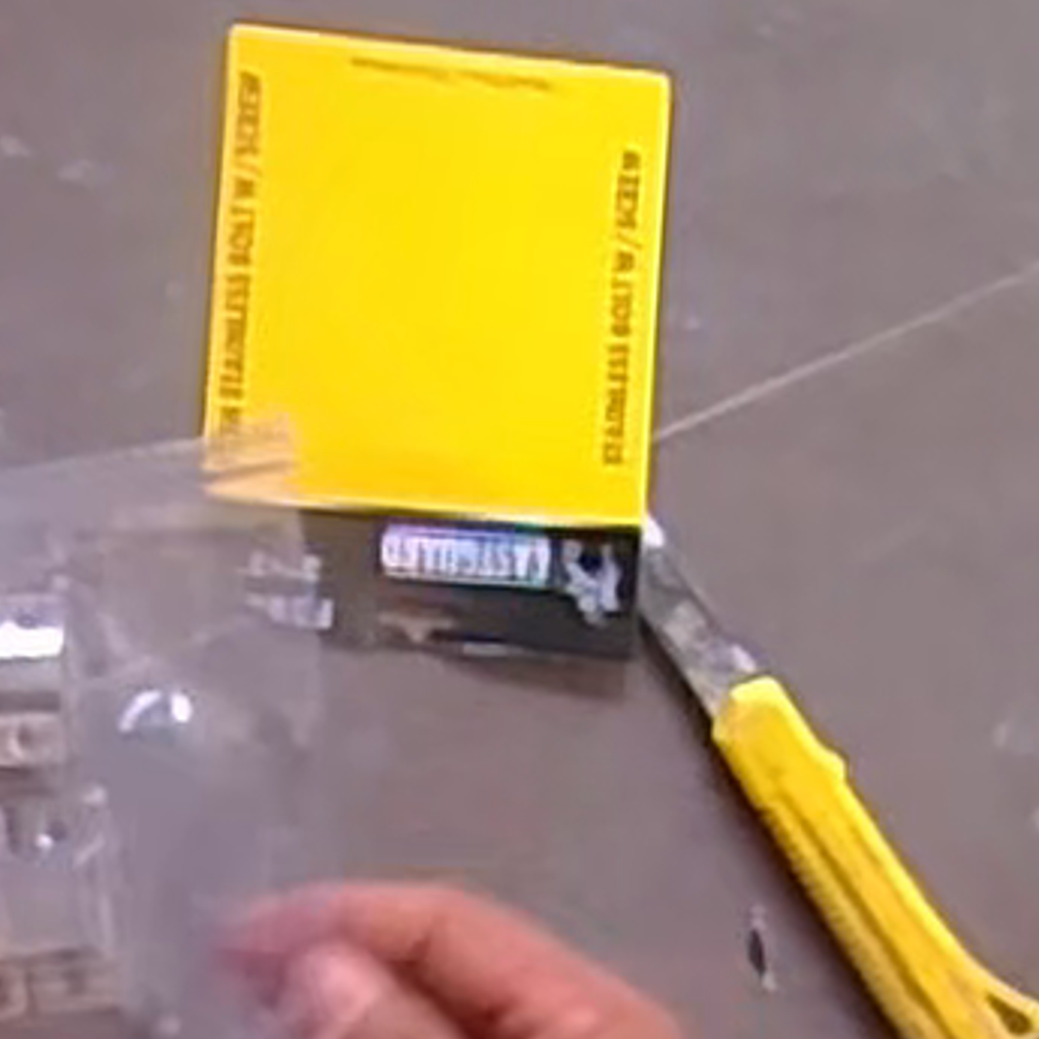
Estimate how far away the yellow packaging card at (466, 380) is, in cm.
65.2
